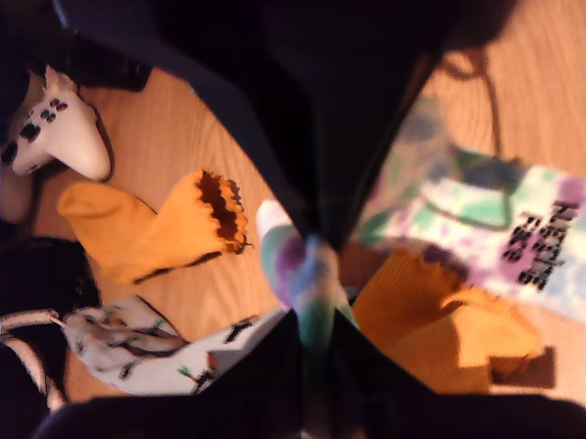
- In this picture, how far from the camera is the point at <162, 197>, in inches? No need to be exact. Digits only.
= 15
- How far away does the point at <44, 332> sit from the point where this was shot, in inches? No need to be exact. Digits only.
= 15
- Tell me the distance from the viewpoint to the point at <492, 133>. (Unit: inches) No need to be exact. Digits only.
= 10
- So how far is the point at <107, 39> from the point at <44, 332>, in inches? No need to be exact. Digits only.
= 15
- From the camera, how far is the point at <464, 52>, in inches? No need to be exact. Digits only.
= 11
